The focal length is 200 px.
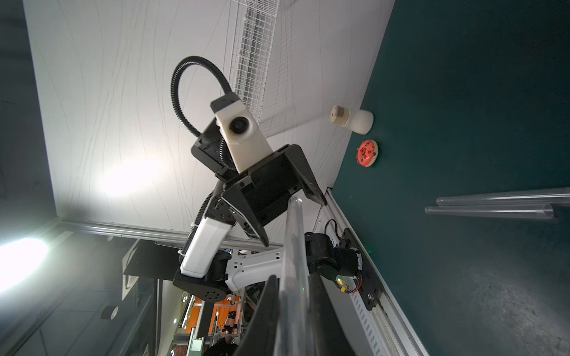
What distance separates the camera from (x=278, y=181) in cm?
24.8

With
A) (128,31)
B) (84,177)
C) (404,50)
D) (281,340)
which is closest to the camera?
(281,340)

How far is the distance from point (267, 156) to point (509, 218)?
30.3 cm

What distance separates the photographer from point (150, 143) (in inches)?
25.41

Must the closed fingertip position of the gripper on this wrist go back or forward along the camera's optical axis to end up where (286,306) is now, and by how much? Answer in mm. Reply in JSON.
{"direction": "back", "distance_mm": 21}

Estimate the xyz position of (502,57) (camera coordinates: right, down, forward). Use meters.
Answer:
(0.300, -0.154, 0.283)

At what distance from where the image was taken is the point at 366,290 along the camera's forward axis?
45.6cm

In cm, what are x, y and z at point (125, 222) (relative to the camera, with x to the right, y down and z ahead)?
(-61.6, 16.7, 73.7)

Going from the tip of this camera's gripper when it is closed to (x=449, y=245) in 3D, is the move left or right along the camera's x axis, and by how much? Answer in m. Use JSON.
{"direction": "right", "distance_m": 0.240}

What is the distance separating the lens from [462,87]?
13.02 inches

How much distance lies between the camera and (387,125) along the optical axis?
0.504 meters

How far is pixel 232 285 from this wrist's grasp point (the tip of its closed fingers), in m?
0.442

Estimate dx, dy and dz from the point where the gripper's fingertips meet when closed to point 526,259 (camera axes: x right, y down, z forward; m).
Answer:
(0.263, 0.039, 0.128)

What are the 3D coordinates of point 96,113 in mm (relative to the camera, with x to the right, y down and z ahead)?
(-587, -168, 599)

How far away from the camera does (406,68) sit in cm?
47.3

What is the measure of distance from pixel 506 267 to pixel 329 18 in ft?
2.093

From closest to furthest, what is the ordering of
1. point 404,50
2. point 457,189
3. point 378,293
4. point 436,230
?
point 457,189 < point 436,230 < point 378,293 < point 404,50

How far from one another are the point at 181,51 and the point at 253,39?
0.681 feet

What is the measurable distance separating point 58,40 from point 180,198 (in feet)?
1.647

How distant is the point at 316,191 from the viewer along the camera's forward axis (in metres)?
0.225

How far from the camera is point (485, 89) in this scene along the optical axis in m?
0.298

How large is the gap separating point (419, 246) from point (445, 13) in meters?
0.424

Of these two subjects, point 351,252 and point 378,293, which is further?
point 351,252

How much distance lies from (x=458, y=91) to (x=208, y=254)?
0.543 metres

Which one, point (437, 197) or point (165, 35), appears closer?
point (437, 197)

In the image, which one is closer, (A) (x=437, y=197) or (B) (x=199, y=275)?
(A) (x=437, y=197)

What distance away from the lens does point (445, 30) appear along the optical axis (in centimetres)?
38.6
